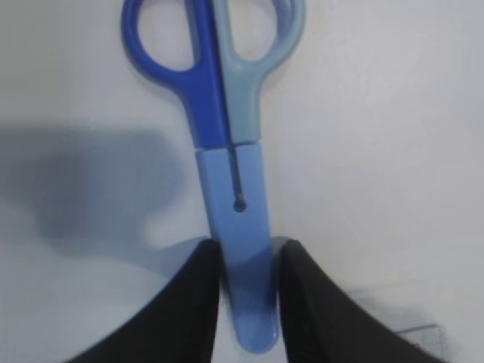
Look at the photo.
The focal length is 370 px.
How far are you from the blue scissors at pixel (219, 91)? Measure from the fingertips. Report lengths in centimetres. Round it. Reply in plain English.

Straight-line range from the fingertips to the blue scissors at pixel (219, 91): 6 cm.

